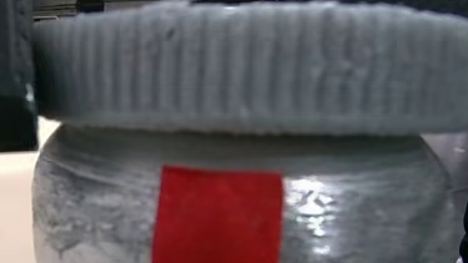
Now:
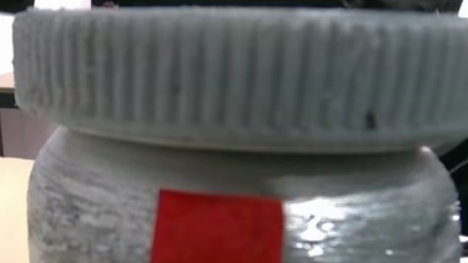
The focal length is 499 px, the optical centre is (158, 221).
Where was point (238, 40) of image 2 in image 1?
moved
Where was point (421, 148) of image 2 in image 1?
on the gripper
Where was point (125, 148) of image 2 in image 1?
moved
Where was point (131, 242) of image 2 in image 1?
moved
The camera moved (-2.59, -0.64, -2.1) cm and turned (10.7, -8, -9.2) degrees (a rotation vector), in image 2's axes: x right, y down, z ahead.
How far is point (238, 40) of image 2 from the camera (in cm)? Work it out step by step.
Same point in image 1: it moved, so can't triangulate
Depth by eye ≈ 5.2 cm
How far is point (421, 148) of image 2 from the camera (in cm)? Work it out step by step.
Same point in image 1: it moves with the camera, so can't triangulate
Depth by eye ≈ 6.3 cm
